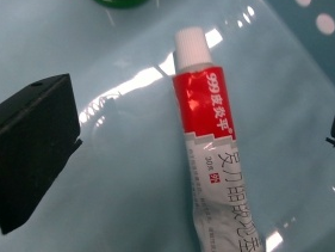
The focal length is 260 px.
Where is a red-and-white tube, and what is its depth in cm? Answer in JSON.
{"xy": [212, 145], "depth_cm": 10.0}
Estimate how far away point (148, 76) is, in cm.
11.9
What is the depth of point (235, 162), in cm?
10.1
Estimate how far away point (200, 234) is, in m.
0.10
